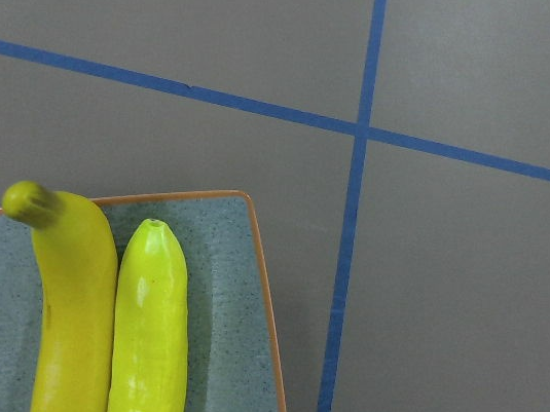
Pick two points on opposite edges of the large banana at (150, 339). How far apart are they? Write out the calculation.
Actual span ≈ 3.8 cm
Edges: (114, 336), (187, 343)
Apparent span = √((187 - 114)² + (343 - 336)²) = 73 px
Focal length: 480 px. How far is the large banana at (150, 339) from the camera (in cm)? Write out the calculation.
Distance = focal length × actual span / apparent span = 480 × 3.8 / 73 = 25.0 cm
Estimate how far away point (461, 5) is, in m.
0.403
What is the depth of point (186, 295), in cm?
26.6
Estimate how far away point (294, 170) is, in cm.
35.2
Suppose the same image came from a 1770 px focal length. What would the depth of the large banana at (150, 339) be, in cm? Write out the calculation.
Distance = focal length × actual span / apparent span = 1770 × 3.8 / 73 = 92.1 cm
